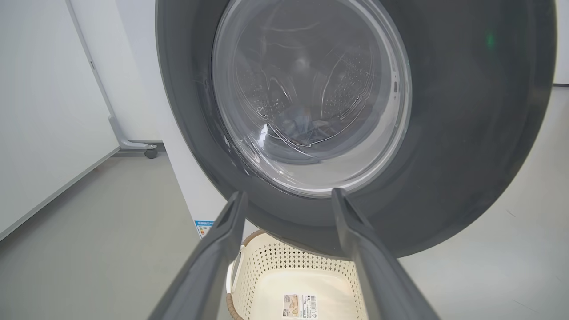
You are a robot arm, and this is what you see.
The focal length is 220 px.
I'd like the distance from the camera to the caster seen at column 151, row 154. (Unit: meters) 0.923 meters
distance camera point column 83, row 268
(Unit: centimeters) 50.1 centimeters
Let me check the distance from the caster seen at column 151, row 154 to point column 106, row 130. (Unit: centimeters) 19.4 centimeters
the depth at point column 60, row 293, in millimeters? 443 millimeters
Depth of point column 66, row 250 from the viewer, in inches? 20.9 inches
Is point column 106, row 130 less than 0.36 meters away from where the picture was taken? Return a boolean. False
